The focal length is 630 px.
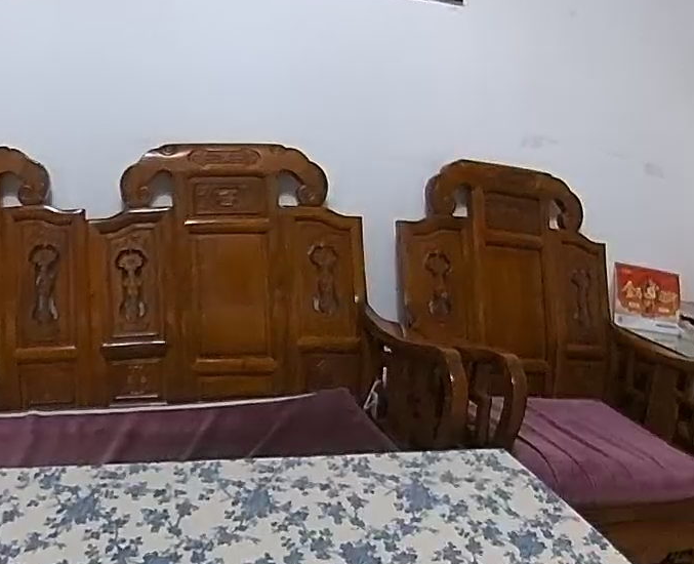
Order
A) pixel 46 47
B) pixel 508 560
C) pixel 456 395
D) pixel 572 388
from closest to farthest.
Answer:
pixel 508 560 < pixel 456 395 < pixel 46 47 < pixel 572 388

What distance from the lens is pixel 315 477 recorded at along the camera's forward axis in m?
0.88

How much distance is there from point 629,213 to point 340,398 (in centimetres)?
117.3

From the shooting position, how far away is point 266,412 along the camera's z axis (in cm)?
143.0

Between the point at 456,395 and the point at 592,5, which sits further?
the point at 592,5

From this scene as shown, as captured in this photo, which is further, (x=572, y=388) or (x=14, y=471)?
(x=572, y=388)

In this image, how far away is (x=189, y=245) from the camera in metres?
1.56

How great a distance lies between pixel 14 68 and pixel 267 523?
4.451 ft

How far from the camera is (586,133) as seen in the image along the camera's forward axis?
1.90 meters

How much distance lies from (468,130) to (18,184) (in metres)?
1.23

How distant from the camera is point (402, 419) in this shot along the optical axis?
4.320 feet

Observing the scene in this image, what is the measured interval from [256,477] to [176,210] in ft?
2.92

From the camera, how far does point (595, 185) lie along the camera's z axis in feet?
6.27

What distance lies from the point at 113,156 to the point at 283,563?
3.998 ft

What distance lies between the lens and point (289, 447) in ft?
4.08

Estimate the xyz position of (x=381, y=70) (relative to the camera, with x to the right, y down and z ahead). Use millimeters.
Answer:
(124, -597, 1713)

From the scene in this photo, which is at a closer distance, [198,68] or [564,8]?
[198,68]

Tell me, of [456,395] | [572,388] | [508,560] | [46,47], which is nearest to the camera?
[508,560]

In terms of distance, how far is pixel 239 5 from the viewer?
159.3 centimetres

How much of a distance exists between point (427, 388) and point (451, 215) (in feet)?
2.27

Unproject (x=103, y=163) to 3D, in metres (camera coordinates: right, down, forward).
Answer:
(-0.600, -0.329, 1.532)

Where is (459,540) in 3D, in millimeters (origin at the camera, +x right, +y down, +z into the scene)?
(152, 309, 736)

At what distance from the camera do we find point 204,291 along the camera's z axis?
1.56 meters
